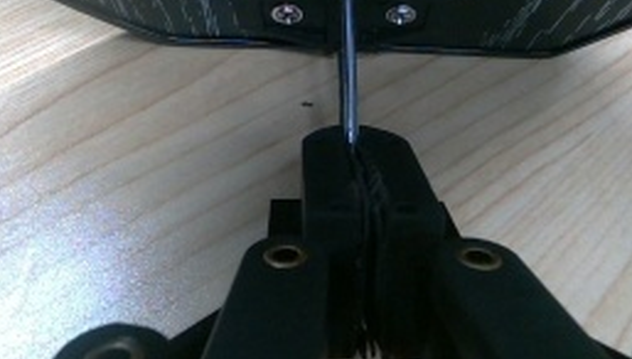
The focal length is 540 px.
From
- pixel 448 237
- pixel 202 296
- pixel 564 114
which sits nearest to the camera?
pixel 448 237

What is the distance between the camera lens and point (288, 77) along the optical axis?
0.129 m

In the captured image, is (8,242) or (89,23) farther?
(89,23)

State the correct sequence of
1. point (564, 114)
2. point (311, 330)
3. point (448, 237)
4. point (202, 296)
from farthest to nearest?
point (564, 114) → point (202, 296) → point (448, 237) → point (311, 330)

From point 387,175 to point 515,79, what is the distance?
0.067 meters

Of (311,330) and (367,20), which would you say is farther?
(367,20)

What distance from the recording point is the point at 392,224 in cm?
7.4

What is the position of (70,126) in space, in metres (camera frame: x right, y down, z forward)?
(-0.056, -0.012, 0.119)

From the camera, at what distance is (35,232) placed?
107 mm

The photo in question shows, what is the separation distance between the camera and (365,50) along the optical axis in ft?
0.426

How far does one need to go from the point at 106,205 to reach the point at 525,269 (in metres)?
0.082

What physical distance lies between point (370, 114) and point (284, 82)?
22 mm

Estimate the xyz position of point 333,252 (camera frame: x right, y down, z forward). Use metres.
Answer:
(0.002, 0.010, 0.076)

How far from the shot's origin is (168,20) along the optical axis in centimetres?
12.0

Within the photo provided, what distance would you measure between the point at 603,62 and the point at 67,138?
132 millimetres

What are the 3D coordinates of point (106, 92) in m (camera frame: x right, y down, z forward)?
(-0.050, -0.021, 0.124)

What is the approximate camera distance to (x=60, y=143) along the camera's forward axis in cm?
11.7

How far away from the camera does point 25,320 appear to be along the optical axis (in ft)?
0.326

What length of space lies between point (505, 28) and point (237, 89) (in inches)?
2.47

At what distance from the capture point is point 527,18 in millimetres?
114

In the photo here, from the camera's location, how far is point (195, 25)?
0.122m

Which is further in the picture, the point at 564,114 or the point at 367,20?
the point at 564,114

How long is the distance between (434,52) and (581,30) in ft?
0.110
